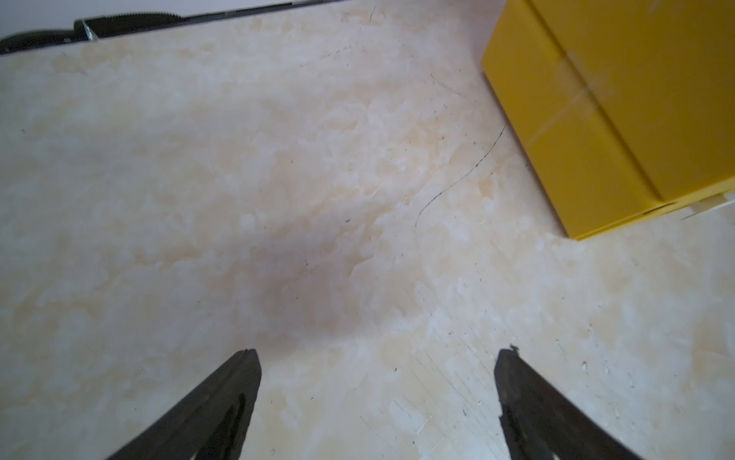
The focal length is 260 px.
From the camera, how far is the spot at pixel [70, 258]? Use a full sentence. The distance between the lens and the spot at pixel [70, 258] is 20.3 centimeters.
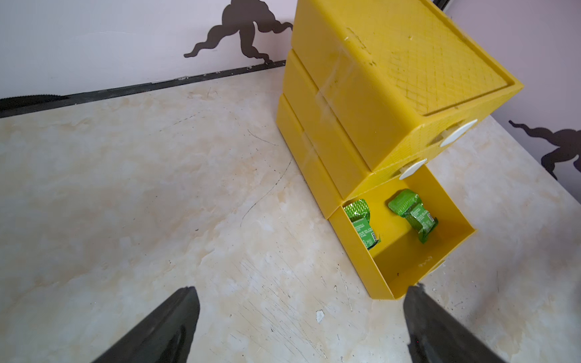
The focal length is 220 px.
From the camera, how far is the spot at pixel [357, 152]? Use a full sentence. The distance between the lens and the spot at pixel [357, 152] is 24.4 centimeters.
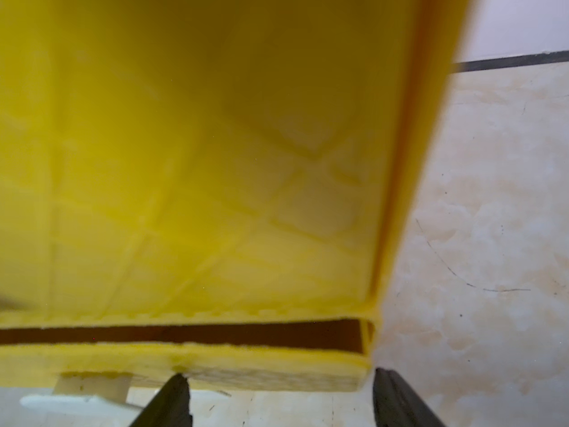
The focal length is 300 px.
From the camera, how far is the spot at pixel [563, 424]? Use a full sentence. The distance between the lens and the spot at pixel [563, 424] is 16.2 centimeters.
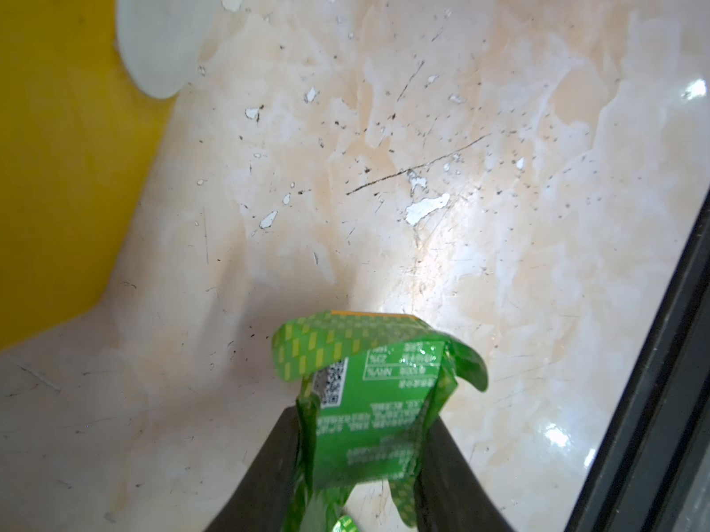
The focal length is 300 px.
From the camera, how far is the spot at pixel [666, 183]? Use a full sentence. The distance between the lens and the spot at pixel [666, 183] is 14.8 centimeters.
